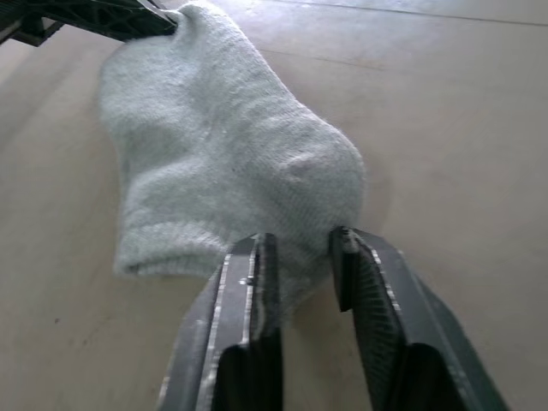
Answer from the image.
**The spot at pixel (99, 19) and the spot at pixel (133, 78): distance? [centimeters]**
4.8 cm

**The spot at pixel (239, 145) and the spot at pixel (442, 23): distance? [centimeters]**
10.7 cm

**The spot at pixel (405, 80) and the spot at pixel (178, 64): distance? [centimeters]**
10.5 cm

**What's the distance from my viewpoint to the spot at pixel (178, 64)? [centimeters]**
16.3 cm

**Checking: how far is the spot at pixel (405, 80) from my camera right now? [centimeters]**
13.5 cm

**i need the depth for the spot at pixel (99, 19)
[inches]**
7.1 in

